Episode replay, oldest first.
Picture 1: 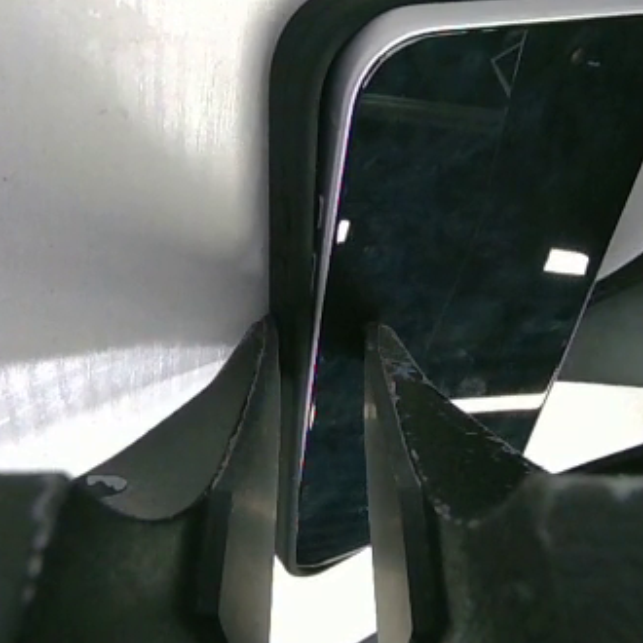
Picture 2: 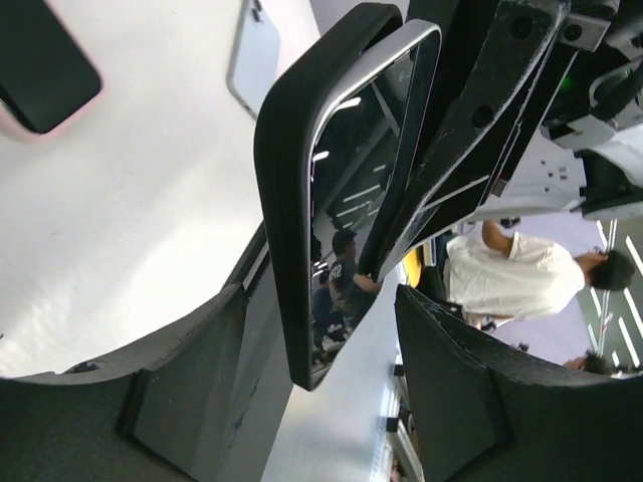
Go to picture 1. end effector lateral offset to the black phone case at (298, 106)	left by 0.4 centimeters
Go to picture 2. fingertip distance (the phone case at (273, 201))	6.3 centimeters
